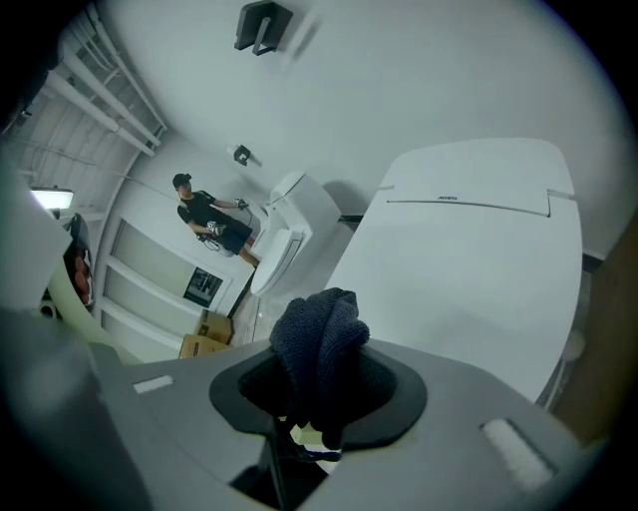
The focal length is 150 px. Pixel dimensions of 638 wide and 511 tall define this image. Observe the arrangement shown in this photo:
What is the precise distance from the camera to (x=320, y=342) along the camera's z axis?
81 mm

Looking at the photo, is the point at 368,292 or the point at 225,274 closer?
the point at 368,292

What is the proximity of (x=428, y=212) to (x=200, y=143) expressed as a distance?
265.3cm

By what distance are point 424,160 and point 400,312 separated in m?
0.35

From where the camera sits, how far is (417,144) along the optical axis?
0.37 meters

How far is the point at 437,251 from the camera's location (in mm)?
192

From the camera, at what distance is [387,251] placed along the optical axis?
266 millimetres

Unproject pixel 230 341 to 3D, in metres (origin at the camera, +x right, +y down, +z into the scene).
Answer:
(-1.367, 1.264, 1.973)

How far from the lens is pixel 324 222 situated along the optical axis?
0.80 metres

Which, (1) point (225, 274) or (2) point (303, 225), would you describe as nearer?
(2) point (303, 225)

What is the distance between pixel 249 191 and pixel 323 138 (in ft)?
6.25

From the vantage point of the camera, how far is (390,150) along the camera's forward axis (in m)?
0.47

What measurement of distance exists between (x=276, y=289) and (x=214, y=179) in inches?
86.37

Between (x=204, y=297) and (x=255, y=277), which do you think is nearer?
(x=255, y=277)

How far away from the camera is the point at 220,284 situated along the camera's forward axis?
8.035ft

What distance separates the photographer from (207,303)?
96.74 inches

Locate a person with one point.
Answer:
(211, 225)

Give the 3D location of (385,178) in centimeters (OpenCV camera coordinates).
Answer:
(18.1, -22.4, 36.2)

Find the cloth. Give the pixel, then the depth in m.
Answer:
(317,343), 0.081 m
